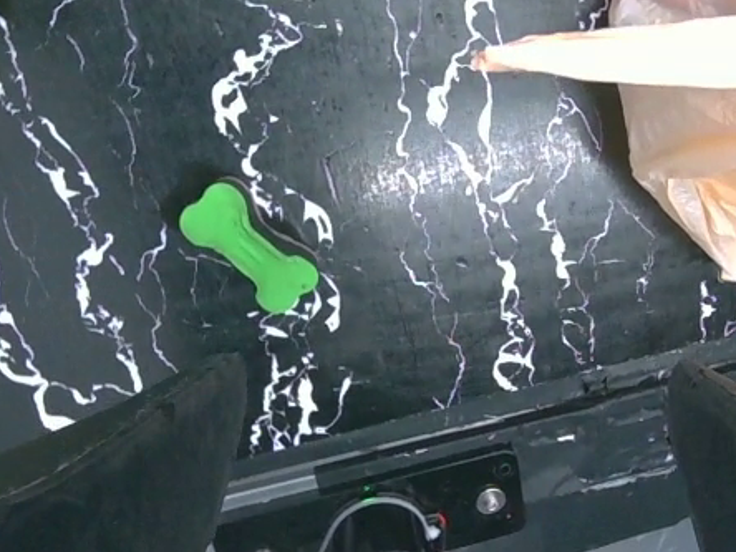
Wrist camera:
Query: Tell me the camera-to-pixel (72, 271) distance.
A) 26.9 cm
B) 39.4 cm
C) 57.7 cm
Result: B) 39.4 cm
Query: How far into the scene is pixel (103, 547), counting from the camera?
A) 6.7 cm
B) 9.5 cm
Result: B) 9.5 cm
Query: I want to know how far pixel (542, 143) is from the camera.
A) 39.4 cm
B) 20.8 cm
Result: A) 39.4 cm
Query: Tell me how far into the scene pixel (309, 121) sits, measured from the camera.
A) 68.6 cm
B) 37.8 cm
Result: B) 37.8 cm
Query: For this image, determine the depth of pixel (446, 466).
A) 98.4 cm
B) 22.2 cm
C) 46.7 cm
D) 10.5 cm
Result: C) 46.7 cm
